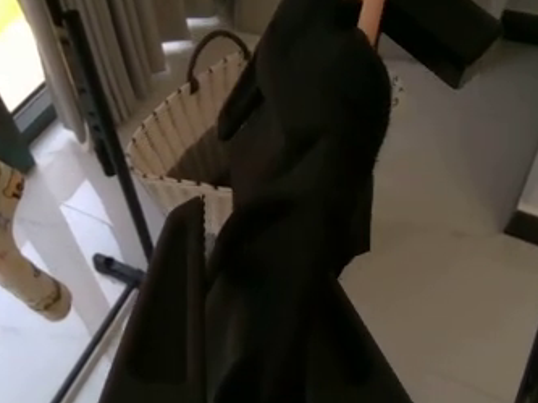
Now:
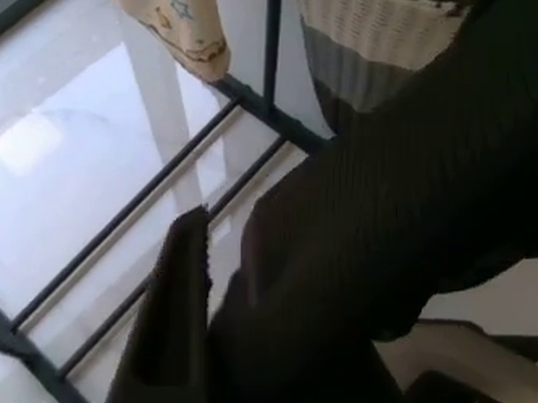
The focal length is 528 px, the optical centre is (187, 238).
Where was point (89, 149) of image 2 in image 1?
[2, 362]
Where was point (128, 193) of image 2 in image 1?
[46, 397]
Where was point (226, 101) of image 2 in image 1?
[124, 286]
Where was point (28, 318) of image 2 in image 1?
out of view
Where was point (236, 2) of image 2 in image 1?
[117, 196]
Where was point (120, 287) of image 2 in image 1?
out of view
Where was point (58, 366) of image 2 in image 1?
out of view
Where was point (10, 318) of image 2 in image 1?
out of view
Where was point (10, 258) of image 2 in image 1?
out of view
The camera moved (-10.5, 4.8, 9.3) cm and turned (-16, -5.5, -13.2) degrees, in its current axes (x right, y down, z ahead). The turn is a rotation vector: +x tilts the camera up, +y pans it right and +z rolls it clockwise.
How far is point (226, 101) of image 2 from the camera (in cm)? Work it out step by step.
In image 1: (124, 286)
Lens distortion: small
With the camera's turn undone = (124, 286) rotated by (16, 5.5, 13.2) degrees = (182, 129)
Disparity in x = 182 − 226 = -44 px
Pixels from centre = 182 − 187 = -5 px
Depth = (focal length × move right − pixels from centre × move ahead) ÷ disparity = (528 × (-10.5) − (-5) × 9.3) ÷ (-44) = (-5544 − (-46.5)) ÷ (-44) = -5497.5 ÷ (-44) = 124.9 cm
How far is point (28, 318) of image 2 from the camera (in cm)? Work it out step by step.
In image 1: out of view, so can't triangulate
Estimated depth ≈ 106.7 cm
